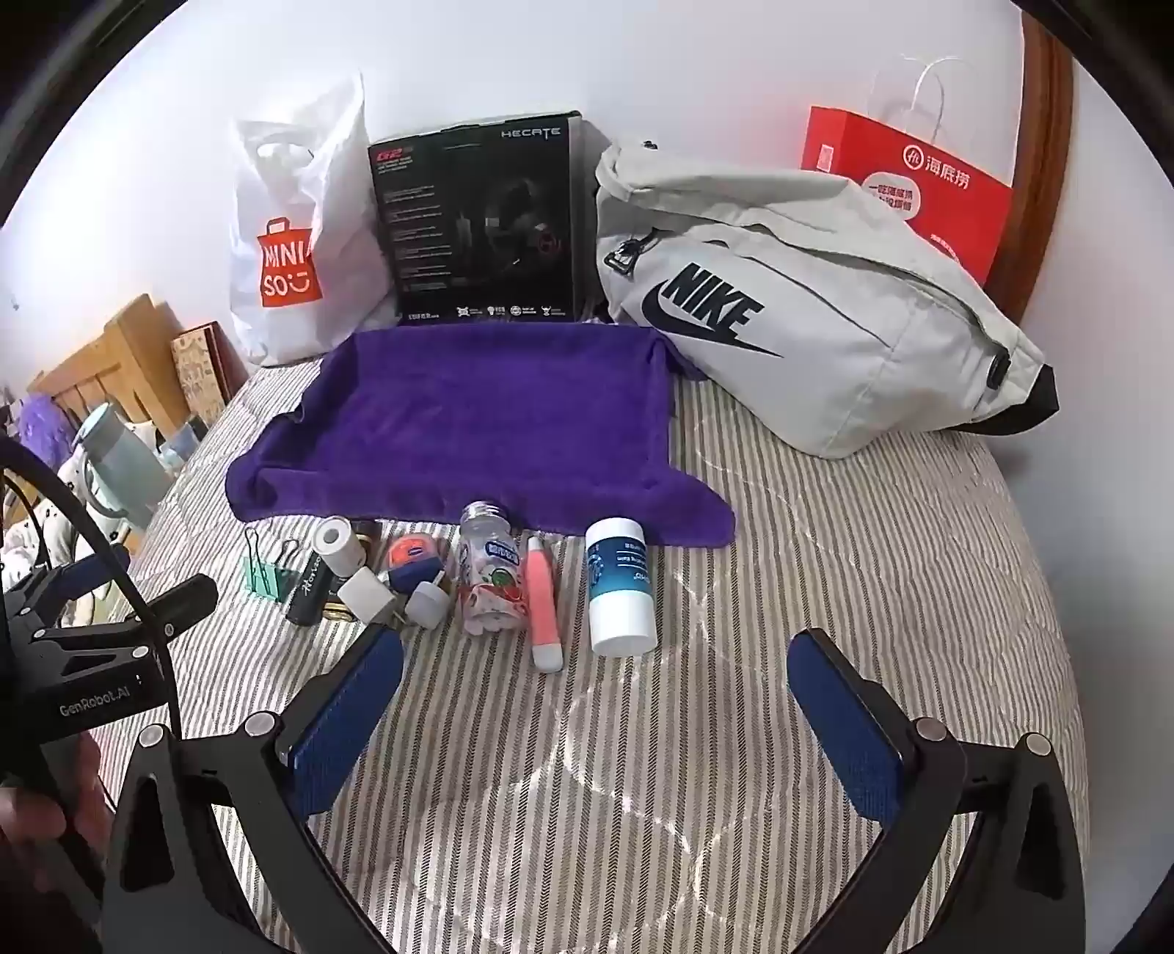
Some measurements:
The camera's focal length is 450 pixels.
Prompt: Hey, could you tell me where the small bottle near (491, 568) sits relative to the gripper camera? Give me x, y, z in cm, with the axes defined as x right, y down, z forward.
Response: [-5.8, 3.8, 24.5]

